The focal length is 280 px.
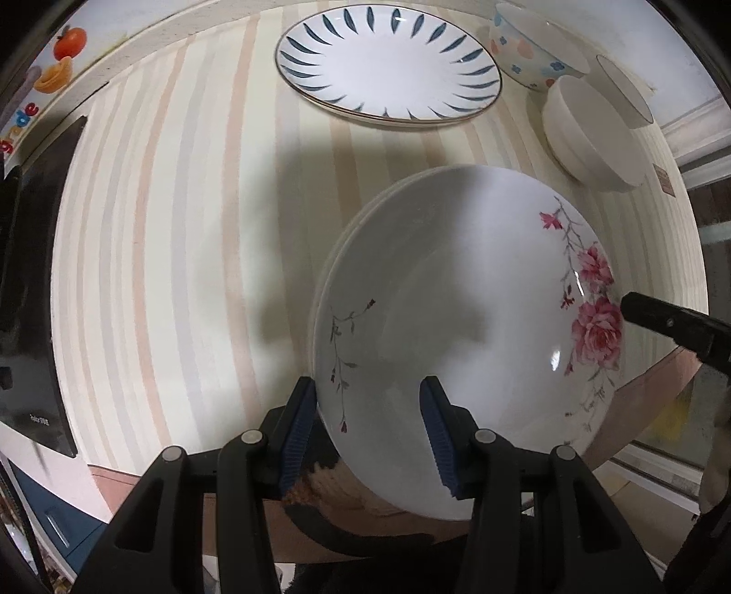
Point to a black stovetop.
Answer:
(32, 297)

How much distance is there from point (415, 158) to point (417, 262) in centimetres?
8.7

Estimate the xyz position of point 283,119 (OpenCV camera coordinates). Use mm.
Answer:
(-61, -136, 164)

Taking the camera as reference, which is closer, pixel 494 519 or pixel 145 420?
pixel 494 519

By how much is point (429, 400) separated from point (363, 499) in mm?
116

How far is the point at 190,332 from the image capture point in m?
0.155

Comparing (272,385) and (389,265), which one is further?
(272,385)

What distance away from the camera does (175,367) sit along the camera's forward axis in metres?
0.154

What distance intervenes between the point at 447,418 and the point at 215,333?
0.142m

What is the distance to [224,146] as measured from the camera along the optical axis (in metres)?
0.160

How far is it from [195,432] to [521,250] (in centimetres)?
23.7

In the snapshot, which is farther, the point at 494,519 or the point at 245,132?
the point at 245,132

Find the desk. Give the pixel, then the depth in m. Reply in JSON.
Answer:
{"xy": [182, 228], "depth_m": 0.157}

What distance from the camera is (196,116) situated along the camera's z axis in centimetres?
15.9

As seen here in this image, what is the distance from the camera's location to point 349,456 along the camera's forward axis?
0.104m

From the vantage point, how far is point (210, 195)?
159 millimetres

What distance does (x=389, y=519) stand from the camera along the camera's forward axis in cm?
15.5

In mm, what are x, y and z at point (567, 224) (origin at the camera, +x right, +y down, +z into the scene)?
(109, -45, 121)

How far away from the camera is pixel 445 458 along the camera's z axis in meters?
0.070
